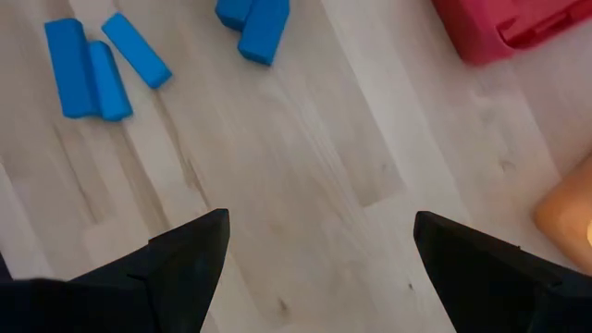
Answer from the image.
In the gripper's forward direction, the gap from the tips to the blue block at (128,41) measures 22.1 centimeters.
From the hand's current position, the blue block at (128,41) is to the left.
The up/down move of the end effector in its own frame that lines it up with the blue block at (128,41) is 7.1 centimeters up.
